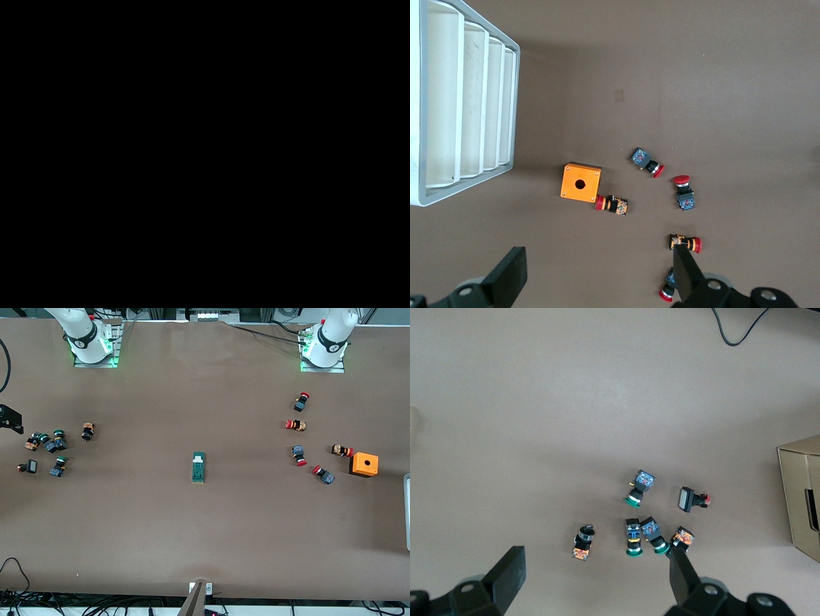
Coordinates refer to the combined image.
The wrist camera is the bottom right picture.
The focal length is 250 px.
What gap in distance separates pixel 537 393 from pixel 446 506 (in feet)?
1.068

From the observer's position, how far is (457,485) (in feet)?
1.785

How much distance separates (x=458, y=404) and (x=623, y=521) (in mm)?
435

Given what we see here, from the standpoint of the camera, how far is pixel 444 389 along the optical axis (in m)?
0.518

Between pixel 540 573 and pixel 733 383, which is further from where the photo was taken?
pixel 540 573

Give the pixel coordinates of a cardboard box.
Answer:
[801,494]

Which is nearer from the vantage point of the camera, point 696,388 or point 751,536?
point 696,388

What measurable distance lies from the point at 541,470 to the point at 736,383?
454 millimetres

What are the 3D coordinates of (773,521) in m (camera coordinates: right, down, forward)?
(0.356, 0.132, 0.558)

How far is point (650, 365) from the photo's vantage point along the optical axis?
0.513 metres

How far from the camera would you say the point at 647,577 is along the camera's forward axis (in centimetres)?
57.2

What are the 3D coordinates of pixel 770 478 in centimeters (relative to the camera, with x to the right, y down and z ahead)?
(34.0, 3.3, 54.5)

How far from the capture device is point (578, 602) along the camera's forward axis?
22.81 inches

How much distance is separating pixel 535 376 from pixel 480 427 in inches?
6.30

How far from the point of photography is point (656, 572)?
571 millimetres

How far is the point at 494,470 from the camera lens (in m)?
0.539

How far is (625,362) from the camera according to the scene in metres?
0.512

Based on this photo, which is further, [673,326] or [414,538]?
[414,538]
